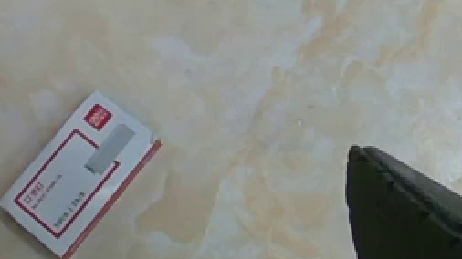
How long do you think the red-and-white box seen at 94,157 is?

Approximately 6.6 centimeters.

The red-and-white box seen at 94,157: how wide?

Approximately 3.9 centimeters.

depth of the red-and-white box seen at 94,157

Approximately 31.8 centimeters.

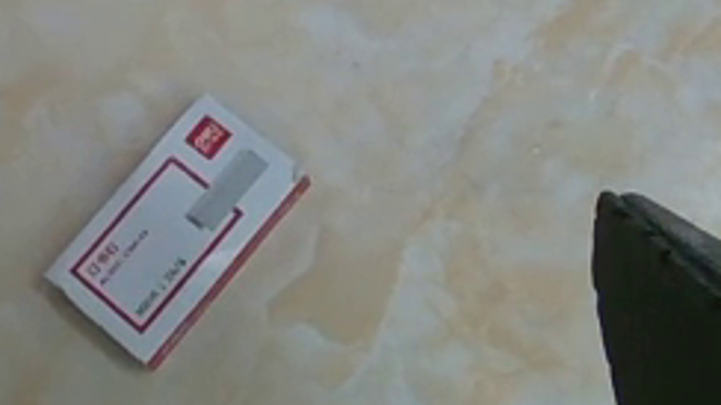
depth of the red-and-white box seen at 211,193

Approximately 31.8 centimeters.

